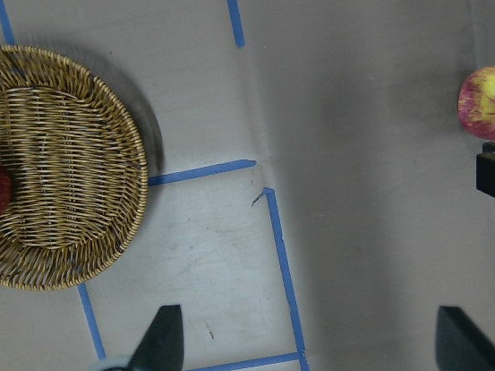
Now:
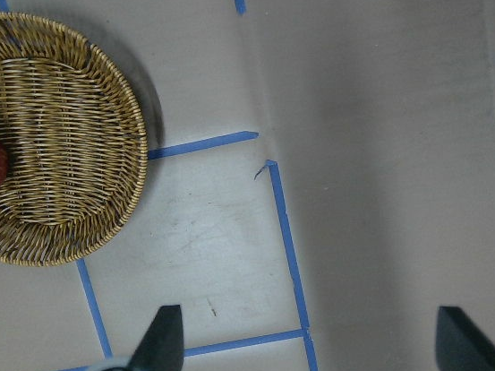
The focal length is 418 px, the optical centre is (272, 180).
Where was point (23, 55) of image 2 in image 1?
[28, 84]
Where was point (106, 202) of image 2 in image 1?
[107, 227]
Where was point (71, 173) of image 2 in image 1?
[73, 199]
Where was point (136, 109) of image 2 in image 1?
[137, 140]
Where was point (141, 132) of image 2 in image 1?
[142, 161]
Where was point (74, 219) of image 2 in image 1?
[76, 243]
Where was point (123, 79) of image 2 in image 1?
[124, 110]
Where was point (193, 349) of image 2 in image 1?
out of view
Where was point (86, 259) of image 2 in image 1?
[87, 283]
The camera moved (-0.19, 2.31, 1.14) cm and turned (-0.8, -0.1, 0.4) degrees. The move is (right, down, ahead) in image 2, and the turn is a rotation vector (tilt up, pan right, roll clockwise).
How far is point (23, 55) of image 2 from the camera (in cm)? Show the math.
In image 1: (28, 84)
Lens distortion: small
Without the rotation = (28, 84) rotated by (0.8, 0.1, -0.4) degrees = (27, 80)
Shift in y = 80 - 55 = 25 px
Pixels from centre = 80 - 180 = -100 px
Depth = (focal length · move down - pixels from centre · move ahead) / shift = (418 · 2.31 - (-100) · 1.14) / 25 = (965.58 - (-114)) / 25 = 1079.58 / 25 = 43.2 cm
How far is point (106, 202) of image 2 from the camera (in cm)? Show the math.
In image 1: (107, 227)
Lens distortion: small
Without the rotation = (107, 227) rotated by (0.8, 0.1, -0.4) degrees = (108, 222)
Shift in y = 222 - 202 = 20 px
Pixels from centre = 222 - 180 = 42 px
Depth = (focal length · move down - pixels from centre · move ahead) / shift = (418 · 2.31 - 42 · 1.14) / 20 = (965.58 - 47.88) / 20 = 917.7 / 20 = 45.9 cm
